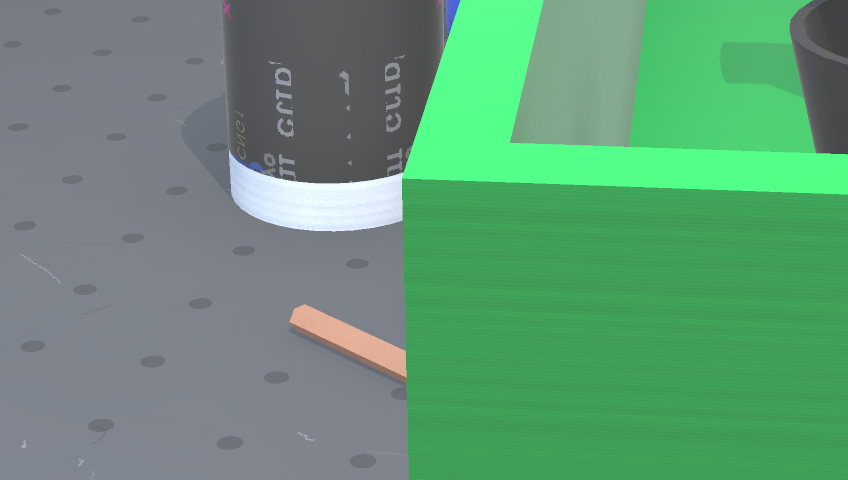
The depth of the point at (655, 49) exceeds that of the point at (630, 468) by 49 centimeters.
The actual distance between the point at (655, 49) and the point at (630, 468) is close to 50 centimeters.
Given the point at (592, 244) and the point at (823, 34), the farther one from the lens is the point at (823, 34).
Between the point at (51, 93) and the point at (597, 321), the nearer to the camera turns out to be the point at (597, 321).
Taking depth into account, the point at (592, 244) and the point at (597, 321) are 1 centimeter apart.
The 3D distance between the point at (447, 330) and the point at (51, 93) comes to 49 centimeters.
